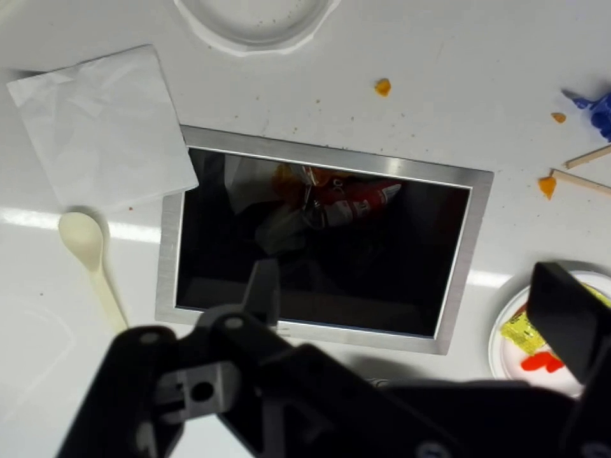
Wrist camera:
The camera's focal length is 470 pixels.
Determine the physical width of the white napkin at (97, 112). In cm, please. Roughly is fine. Tell me briefly.
roughly 12cm

Estimate the camera's range to the white napkin at (97, 112). In cm, please. Roughly is fine. Tell me briefly.
Around 39cm.

